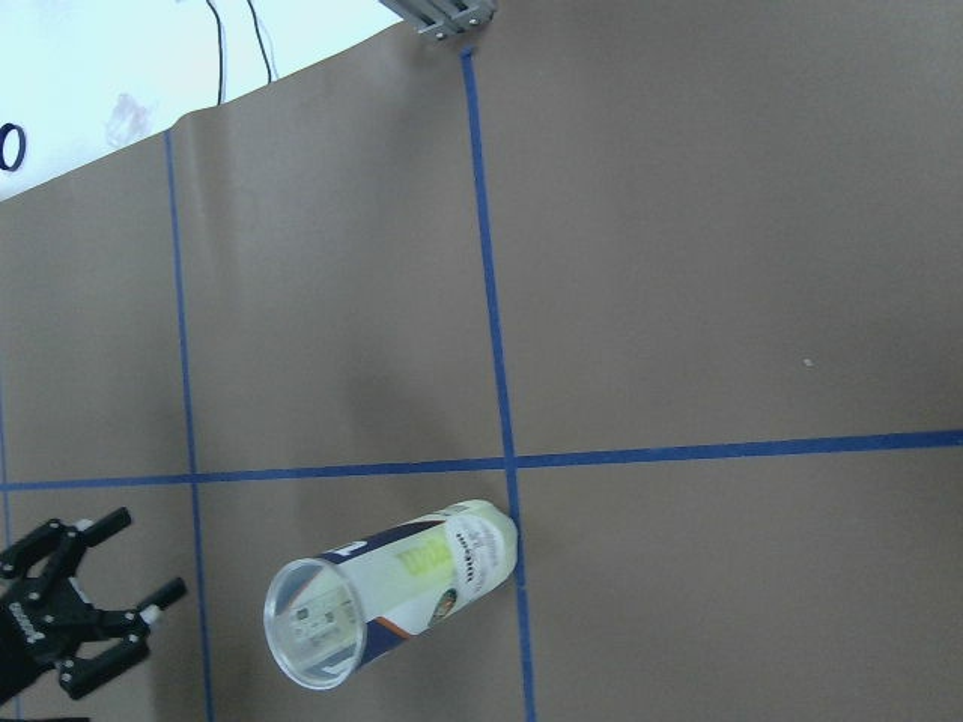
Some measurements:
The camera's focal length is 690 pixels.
Camera-to-can at (369, 590) range in inches? Answer: It's roughly 16.3 inches from the lens.
What width must the gripper clear to close on the can at (369, 590) in inches? Answer: The can at (369, 590): about 2.7 inches.
